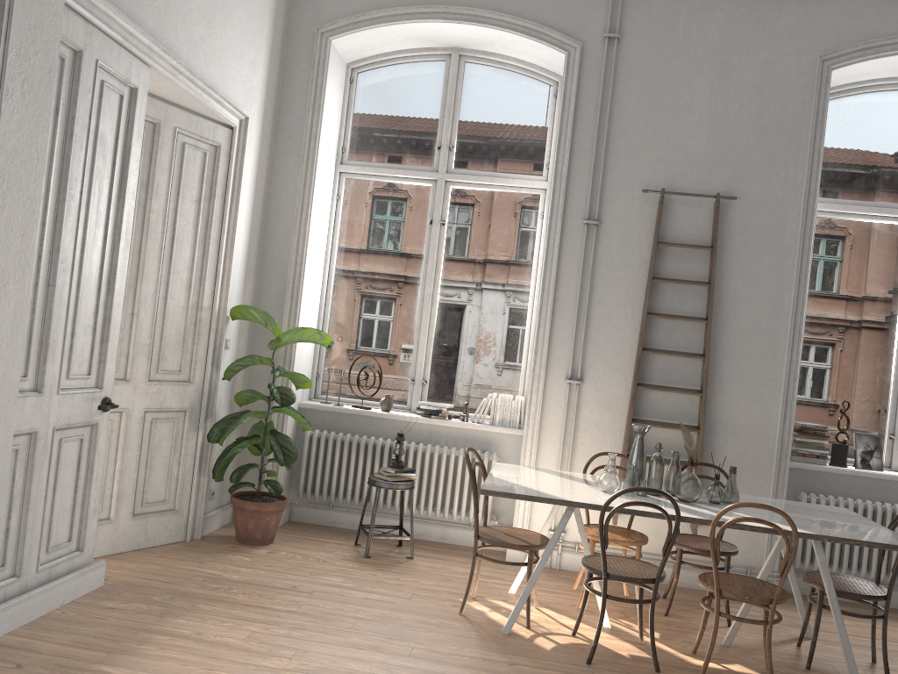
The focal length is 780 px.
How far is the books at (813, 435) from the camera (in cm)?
575.7
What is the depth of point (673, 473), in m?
4.51
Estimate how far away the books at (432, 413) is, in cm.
612.0
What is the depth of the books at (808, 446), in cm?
576.0
